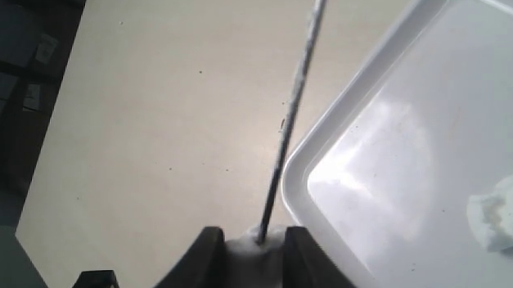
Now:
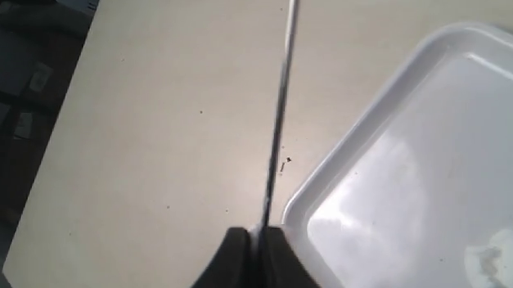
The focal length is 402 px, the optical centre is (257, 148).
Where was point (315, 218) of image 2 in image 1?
[315, 173]
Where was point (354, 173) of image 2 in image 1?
[355, 126]
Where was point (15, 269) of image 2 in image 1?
[27, 233]
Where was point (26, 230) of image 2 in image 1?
[36, 197]
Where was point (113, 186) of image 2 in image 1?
[117, 151]
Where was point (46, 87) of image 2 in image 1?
[51, 58]
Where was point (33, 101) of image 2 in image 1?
[39, 73]
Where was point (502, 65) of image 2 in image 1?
[512, 4]
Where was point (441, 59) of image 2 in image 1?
[447, 1]
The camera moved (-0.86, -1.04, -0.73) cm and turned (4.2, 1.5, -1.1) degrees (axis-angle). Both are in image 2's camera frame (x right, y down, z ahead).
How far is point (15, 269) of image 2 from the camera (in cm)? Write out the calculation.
Match in image 1: (27, 233)
Lens distortion: small
Corrected for the turn = (27, 233) rotated by (-4.2, -1.5, 1.1) degrees = (6, 261)
Shift in x = 6 - 15 = -9 px, too small to triangulate
Depth by eye: about 65.9 cm
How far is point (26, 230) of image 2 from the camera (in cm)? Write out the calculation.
Match in image 1: (36, 197)
Lens distortion: small
Corrected for the turn = (36, 197) rotated by (-4.2, -1.5, 1.1) degrees = (18, 224)
Shift in x = 18 - 26 = -8 px, too small to triangulate
Depth by eye: about 67.7 cm
